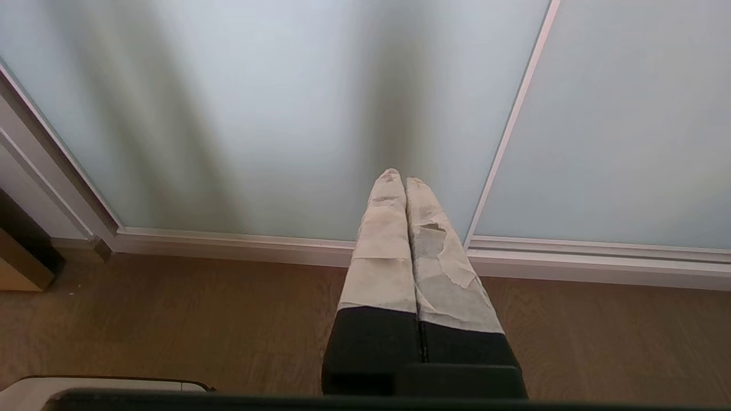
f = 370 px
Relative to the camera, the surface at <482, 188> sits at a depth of 66.6 cm.
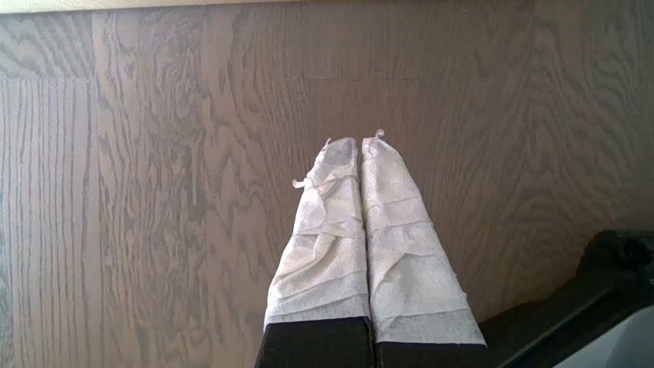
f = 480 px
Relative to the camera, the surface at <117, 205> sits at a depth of 57.0 cm.
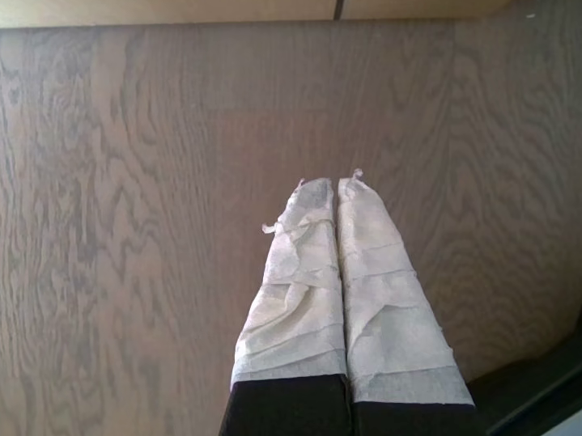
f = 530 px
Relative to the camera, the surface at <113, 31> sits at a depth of 54.3 cm.
